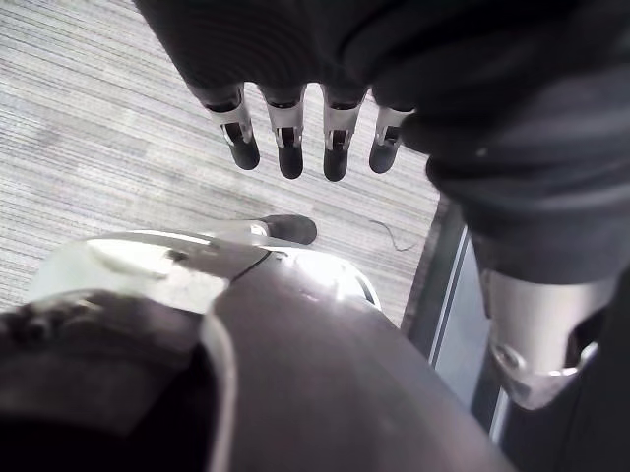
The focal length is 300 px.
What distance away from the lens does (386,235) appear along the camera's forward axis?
61.2 centimetres

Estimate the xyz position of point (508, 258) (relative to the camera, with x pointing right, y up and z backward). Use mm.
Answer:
(49, -4, -79)

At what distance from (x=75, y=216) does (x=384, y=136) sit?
1.850 feet

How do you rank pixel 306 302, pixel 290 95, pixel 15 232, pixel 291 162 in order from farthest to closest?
pixel 15 232, pixel 291 162, pixel 290 95, pixel 306 302

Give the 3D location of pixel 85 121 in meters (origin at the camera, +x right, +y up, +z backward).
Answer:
(-0.400, 0.207, -0.500)

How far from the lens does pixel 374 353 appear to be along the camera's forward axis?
0.240ft

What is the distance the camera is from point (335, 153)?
0.191 meters

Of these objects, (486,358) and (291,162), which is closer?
(291,162)

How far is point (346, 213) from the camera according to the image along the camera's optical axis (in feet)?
1.961

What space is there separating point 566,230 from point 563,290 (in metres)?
0.019

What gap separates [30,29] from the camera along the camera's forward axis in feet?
1.556

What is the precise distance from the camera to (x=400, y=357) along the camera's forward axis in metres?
0.076

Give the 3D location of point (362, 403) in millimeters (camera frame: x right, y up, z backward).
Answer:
(10, -43, -80)

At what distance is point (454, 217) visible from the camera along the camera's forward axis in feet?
1.880

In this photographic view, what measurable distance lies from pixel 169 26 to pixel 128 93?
54.6 centimetres

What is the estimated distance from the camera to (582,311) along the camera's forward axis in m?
0.080

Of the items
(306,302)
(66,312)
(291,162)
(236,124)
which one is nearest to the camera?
(66,312)

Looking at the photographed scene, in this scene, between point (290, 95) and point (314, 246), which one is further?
point (314, 246)

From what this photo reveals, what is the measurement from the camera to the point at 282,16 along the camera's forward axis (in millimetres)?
79

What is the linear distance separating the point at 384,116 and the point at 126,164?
51.9cm

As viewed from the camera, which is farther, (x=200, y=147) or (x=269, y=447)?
(x=200, y=147)

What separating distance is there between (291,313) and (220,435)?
0.032 metres

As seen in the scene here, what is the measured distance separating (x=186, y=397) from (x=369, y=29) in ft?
0.267
